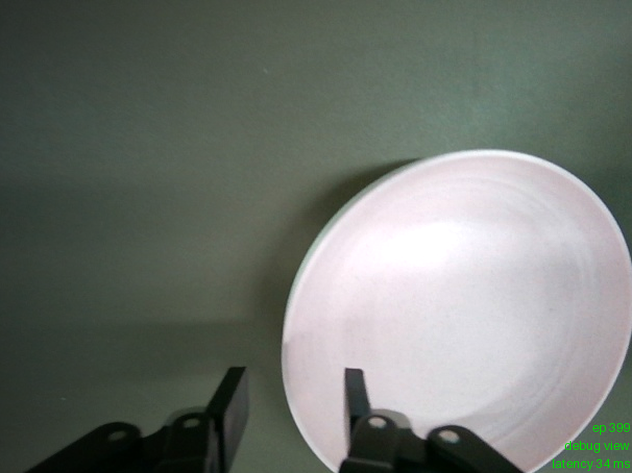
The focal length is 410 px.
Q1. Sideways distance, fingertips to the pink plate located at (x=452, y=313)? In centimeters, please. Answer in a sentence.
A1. Compared with the fingertips, the pink plate located at (x=452, y=313) sits off to the side by 8.7cm right.

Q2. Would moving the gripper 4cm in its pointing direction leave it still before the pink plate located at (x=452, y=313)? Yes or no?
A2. Yes.

